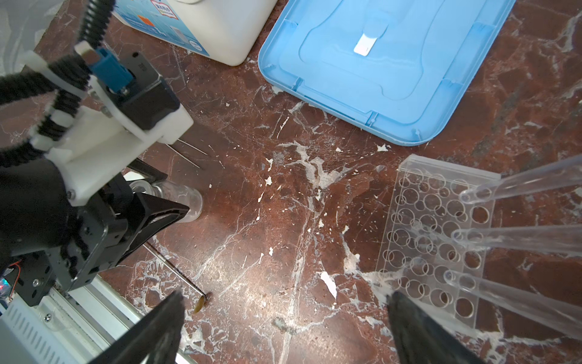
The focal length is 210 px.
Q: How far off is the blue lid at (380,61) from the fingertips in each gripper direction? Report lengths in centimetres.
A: 12.6cm to the right, 10.0cm up and 23.1cm forward.
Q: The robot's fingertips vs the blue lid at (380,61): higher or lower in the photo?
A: Lower.
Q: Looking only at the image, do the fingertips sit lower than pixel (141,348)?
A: No.
